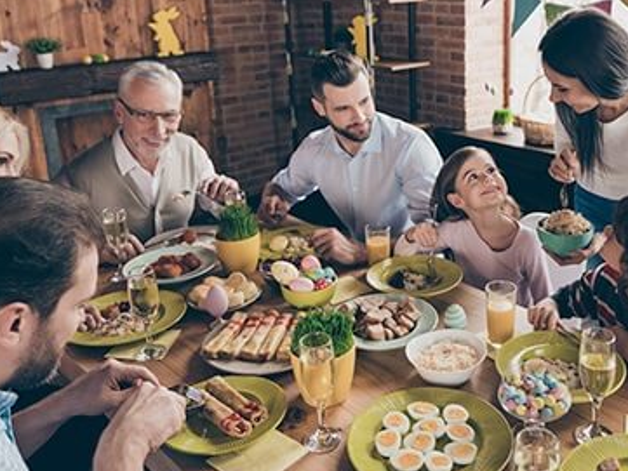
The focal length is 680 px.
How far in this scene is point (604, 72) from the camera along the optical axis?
204 cm

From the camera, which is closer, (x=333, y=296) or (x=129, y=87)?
(x=333, y=296)

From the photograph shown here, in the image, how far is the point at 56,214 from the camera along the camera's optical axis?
1.17m

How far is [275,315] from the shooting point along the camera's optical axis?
1781mm

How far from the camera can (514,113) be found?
14.0 feet

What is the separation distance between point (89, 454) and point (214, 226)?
860mm

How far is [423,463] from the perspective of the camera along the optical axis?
48.2 inches

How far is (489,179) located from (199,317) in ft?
3.06

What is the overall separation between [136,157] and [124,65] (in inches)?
81.1

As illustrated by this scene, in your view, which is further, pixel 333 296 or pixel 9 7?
pixel 9 7

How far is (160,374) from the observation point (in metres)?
1.65

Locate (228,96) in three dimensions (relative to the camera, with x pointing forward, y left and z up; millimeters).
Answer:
(5189, 622, 1055)

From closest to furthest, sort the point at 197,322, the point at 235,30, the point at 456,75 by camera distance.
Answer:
the point at 197,322, the point at 456,75, the point at 235,30

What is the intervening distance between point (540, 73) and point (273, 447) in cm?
345

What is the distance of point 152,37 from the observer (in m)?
4.78

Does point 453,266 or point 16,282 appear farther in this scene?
point 453,266

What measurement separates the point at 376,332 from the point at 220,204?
3.91ft

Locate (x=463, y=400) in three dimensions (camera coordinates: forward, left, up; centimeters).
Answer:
(137, -30, -33)

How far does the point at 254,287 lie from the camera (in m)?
1.97

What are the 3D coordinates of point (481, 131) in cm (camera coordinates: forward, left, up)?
(420, -107, 66)

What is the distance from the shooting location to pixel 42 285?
1149mm

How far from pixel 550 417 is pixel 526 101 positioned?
10.2 ft

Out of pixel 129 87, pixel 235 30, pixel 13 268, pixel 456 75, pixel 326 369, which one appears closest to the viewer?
pixel 13 268
